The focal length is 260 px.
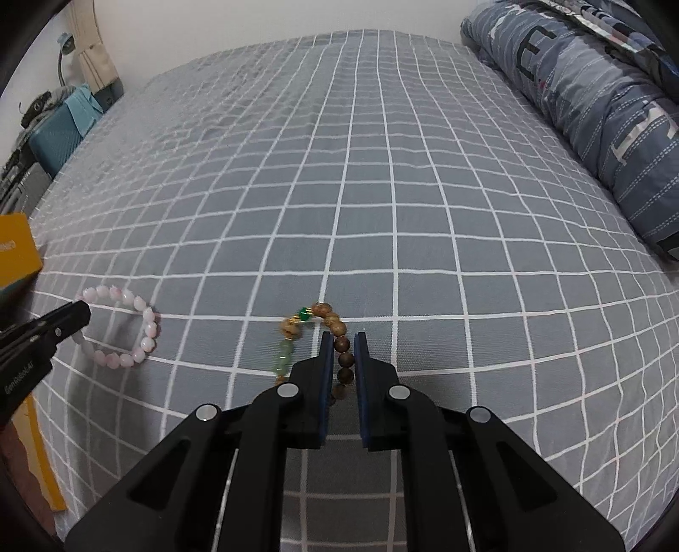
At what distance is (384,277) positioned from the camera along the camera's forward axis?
184 millimetres

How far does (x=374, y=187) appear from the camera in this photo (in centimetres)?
24.4

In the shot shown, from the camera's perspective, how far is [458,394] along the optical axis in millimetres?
136

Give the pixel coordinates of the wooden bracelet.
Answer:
[315,343]

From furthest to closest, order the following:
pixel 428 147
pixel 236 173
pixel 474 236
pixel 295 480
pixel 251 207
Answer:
pixel 428 147
pixel 236 173
pixel 251 207
pixel 474 236
pixel 295 480

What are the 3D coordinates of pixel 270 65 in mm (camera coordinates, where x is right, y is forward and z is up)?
(-209, 517, 575)

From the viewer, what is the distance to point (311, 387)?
0.08m

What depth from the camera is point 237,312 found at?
171mm

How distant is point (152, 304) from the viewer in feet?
0.57

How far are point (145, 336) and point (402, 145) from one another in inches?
13.39

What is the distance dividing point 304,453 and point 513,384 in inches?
5.31

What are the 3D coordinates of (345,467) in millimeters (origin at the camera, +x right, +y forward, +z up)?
(-1, 116, -105)

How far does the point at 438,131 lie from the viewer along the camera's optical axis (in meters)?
0.32

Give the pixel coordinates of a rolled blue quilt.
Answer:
[594,97]

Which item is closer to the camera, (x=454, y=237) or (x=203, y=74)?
(x=454, y=237)

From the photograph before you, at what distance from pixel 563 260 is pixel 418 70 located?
1.811 ft

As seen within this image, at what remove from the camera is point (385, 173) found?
0.26 metres

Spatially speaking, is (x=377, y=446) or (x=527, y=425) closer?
(x=377, y=446)

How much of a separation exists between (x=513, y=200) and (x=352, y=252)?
0.19 meters
